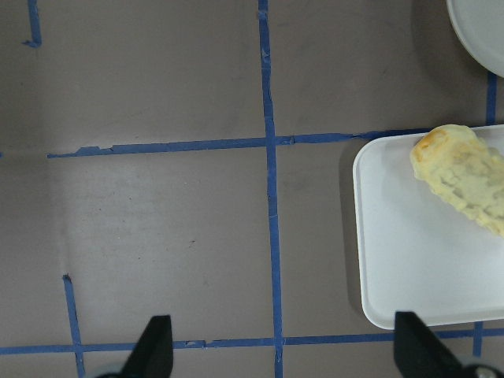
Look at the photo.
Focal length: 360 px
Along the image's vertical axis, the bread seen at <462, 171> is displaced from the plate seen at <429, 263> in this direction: up.
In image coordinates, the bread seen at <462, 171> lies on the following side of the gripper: right.
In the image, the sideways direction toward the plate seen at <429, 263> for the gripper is right.
